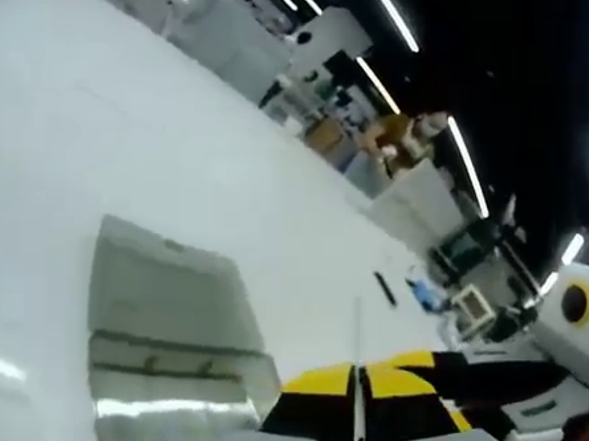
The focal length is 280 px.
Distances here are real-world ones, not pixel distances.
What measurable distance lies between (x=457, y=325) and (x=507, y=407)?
1170mm

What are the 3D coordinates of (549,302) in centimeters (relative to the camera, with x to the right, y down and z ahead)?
(15.7, 5.0, 11.7)

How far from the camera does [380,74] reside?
449.0cm

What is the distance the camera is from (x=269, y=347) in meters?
0.305

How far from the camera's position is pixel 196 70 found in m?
0.808

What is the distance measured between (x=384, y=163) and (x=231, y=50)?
3.326ft

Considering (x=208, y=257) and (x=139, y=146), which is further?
(x=139, y=146)

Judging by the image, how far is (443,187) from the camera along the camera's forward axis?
1238 mm

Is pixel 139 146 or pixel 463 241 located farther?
pixel 463 241

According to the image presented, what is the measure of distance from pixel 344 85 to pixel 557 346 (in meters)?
3.951

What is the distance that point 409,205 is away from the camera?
48.67 inches

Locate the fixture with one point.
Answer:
(170, 334)

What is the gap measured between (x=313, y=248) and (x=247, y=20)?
1.021m

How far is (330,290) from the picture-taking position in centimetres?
51.1

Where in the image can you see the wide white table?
(77, 135)

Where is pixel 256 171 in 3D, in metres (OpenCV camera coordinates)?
(-0.088, -0.111, 0.635)

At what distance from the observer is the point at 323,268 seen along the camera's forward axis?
0.550 metres

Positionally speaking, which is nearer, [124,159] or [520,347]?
[520,347]

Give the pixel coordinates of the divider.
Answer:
(357, 334)

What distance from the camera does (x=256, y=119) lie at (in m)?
0.930
